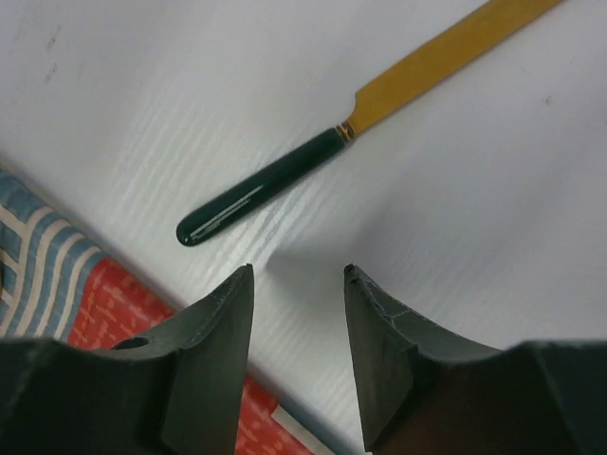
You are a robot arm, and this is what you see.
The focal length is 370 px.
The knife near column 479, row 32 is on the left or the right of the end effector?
right

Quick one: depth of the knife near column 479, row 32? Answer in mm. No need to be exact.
126 millimetres

